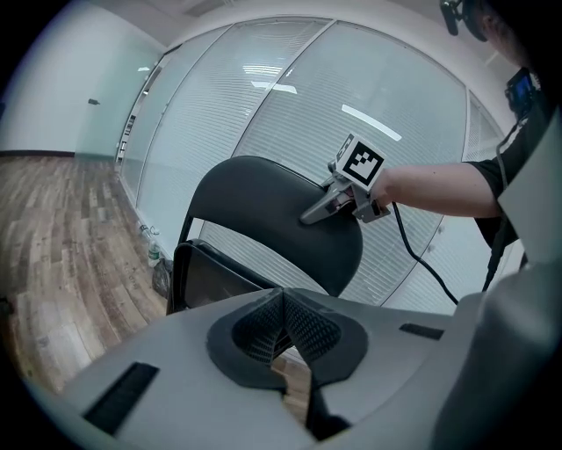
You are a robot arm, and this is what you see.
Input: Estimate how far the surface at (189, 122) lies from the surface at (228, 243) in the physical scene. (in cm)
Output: 95.1 cm
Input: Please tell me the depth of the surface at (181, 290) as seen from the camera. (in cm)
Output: 37.3 cm
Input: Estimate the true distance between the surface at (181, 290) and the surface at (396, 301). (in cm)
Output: 100.8 cm
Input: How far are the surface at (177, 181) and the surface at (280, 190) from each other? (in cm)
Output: 95.4 cm
